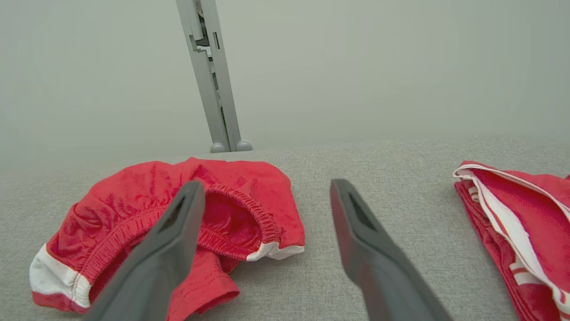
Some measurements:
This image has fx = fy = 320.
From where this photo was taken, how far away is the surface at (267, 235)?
The surface at (267, 235) sits about 230 mm away.
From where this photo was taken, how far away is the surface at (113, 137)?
The surface at (113, 137) sits about 814 mm away.
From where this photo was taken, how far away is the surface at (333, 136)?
The surface at (333, 136) sits about 789 mm away.
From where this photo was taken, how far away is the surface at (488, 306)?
The surface at (488, 306) sits about 229 mm away.
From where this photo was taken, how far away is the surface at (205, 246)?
The surface at (205, 246) sits about 235 mm away.
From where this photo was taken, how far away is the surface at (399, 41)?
The surface at (399, 41) sits about 681 mm away.
